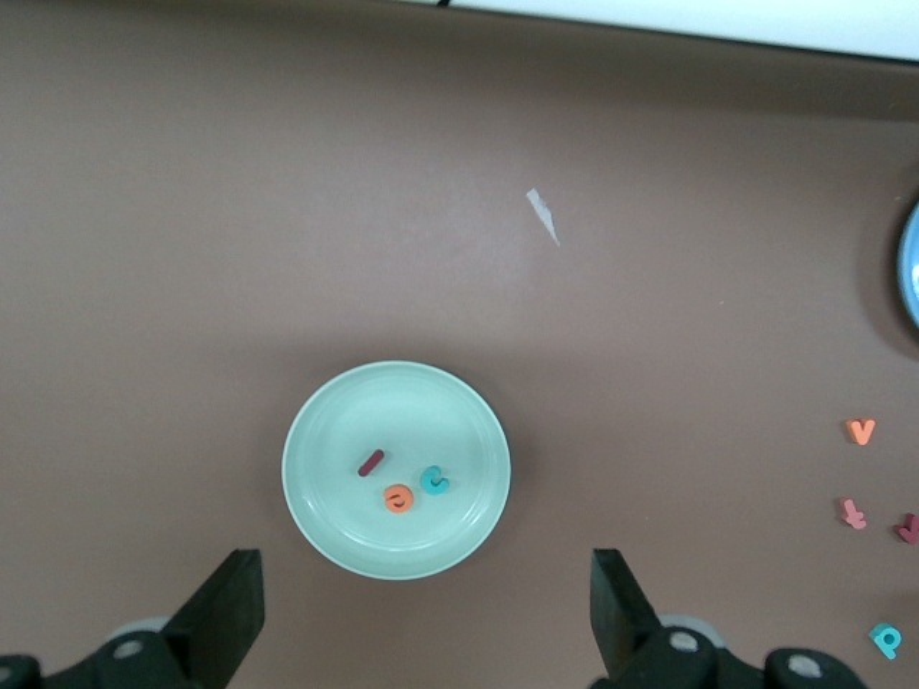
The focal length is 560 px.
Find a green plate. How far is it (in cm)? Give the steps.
Position in the image: (336, 531)
Edge pixels: (282, 470), (510, 470)
Apparent size = 510 − 282 = 228 px
True size ≈ 19.8 cm
Depth = focal length × true size / apparent size = 560 × 19.8 / 228 = 48.6 cm
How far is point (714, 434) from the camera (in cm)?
52.0
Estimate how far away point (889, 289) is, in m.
0.511
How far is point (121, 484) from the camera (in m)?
0.499
